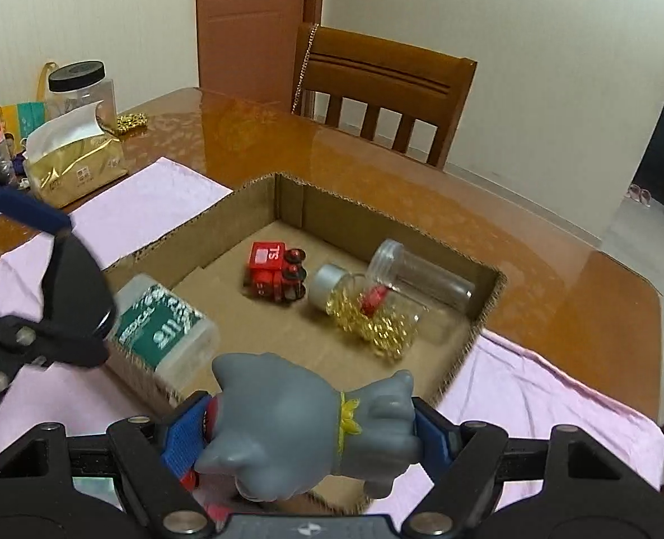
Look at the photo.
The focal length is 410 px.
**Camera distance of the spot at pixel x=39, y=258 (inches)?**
approximately 15.6 in

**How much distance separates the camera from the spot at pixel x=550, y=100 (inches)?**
approximately 64.6 in

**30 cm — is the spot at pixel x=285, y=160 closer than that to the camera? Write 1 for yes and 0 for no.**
0

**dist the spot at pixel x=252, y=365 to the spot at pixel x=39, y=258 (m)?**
approximately 0.414 m

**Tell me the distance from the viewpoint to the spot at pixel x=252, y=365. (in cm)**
approximately 12.6 cm

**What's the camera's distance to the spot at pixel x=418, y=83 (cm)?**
approximately 78.2 cm

